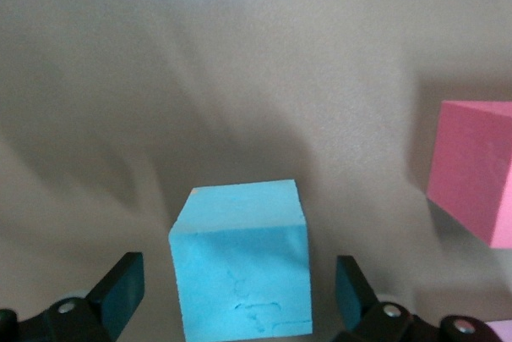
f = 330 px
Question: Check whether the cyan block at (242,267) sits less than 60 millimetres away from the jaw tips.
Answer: Yes.

